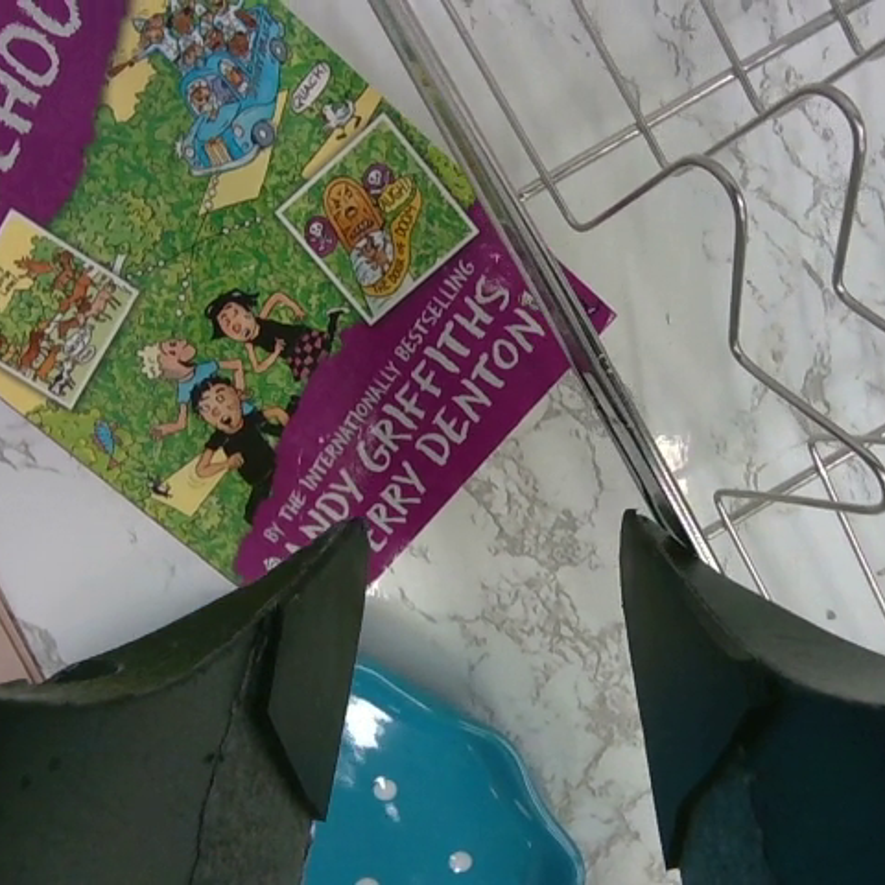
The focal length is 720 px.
How much space is there between your fingertips and the colourful book? (Unit: meters) Roughly is fine. Digits only.
0.10
Does the blue plate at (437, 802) lie left or right of the jaws?
left
Please report the distance between the lens and the blue plate. (Unit: meters) Roughly is fine. Digits only.
0.24
